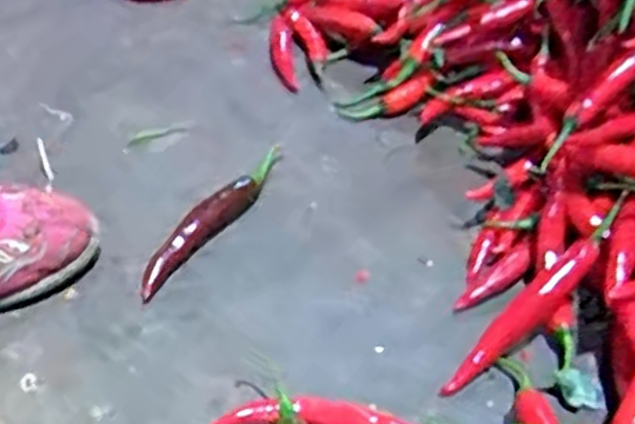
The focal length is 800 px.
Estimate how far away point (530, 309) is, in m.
0.465
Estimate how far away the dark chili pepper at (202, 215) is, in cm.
55.8
